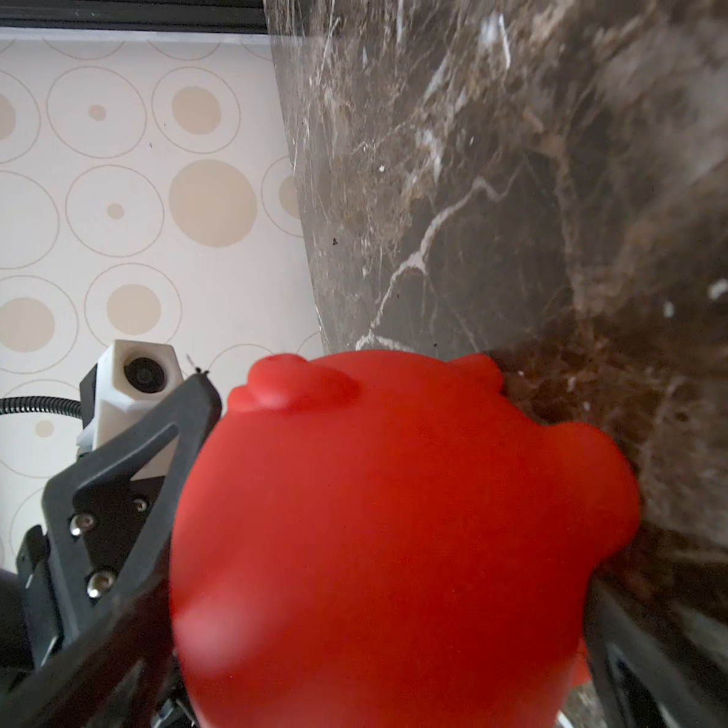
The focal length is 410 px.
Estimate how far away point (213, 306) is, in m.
0.519
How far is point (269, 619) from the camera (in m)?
0.073
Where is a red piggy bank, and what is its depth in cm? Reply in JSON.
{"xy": [398, 526], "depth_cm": 7.8}
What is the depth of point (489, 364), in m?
0.133
